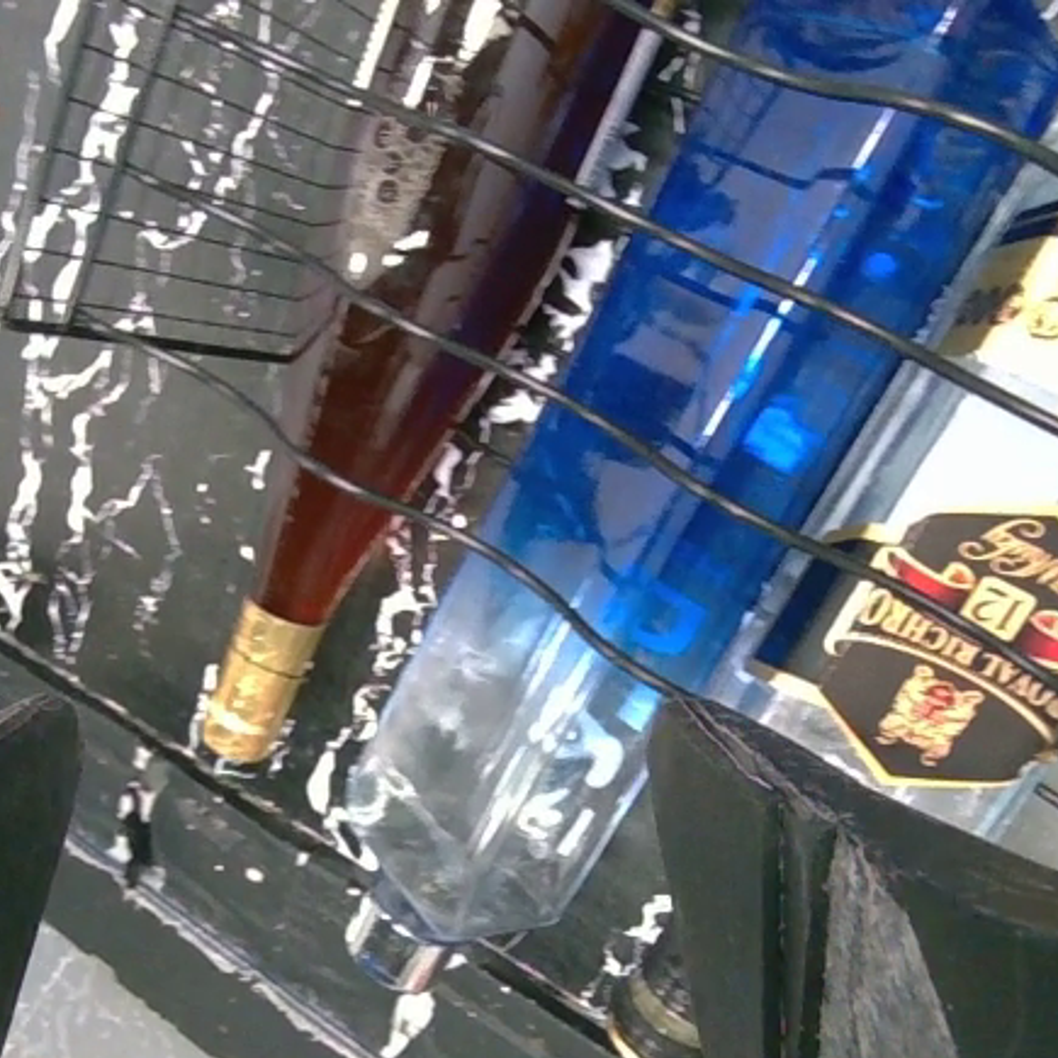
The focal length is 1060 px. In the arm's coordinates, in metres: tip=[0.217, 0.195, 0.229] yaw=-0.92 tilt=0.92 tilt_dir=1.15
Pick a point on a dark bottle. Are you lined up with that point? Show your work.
Dark bottle: at (521, 71)
Where the gripper would land if it went straight down: (688, 612)
Offset right in the image ≈ -0.045 m
Offset up in the image ≈ 0.142 m
Image right, in the arm's axes = (cos(yaw), sin(yaw)) = (cos(-0.92), sin(-0.92)) = (0.606, -0.796)
Image up, in the arm's axes = (-sin(yaw), cos(yaw)) = (0.796, 0.606)
Move = offset right × image right + offset up × image up = -0.045 × (0.606, -0.796) + 0.142 × (0.796, 0.606) = (0.086, 0.122) m
Target = tip + move = (0.217, 0.195) + (0.086, 0.122) = (0.303, 0.317) m
Length of the move = √(0.086² + 0.122²) = 0.149 m
Lined up (within 0.02 m)? 0.149 ≥ 0.02, so no
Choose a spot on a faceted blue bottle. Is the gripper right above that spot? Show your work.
Faceted blue bottle: at (837, 193)
Where the gripper would land if it went straight down: (688, 612)
Offset right in the image ≈ 0.036 m
Offset up in the image ≈ 0.100 m
Image right, in the arm's axes = (cos(yaw), sin(yaw)) = (cos(-0.92), sin(-0.92)) = (0.606, -0.796)
Image up, in the arm's axes = (-sin(yaw), cos(yaw)) = (0.796, 0.606)
Move = offset right × image right + offset up × image up = 0.036 × (0.606, -0.796) + 0.100 × (0.796, 0.606) = (0.101, 0.032) m
Target = tip + move = (0.217, 0.195) + (0.101, 0.032) = (0.318, 0.227) m
Length of the move = √(0.101² + 0.032²) = 0.106 m
Lined up (within 0.02 m)? 0.106 ≥ 0.02, so no
